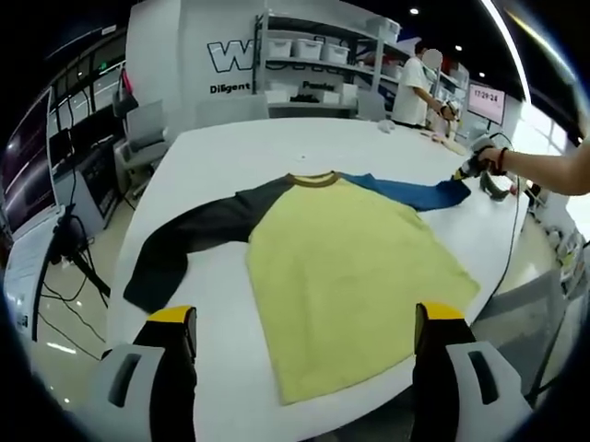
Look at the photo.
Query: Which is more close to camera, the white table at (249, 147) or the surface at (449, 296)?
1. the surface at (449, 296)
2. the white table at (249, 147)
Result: 1.
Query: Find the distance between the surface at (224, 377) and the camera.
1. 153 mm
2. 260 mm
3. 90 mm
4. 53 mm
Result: 1.
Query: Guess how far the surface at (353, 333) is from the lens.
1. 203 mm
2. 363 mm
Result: 1.
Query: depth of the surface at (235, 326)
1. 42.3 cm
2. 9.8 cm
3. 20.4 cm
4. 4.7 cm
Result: 3.
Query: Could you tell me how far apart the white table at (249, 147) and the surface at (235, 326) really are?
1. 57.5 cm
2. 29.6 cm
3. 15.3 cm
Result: 1.
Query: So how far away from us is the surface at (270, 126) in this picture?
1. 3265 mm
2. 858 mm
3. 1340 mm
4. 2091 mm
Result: 2.
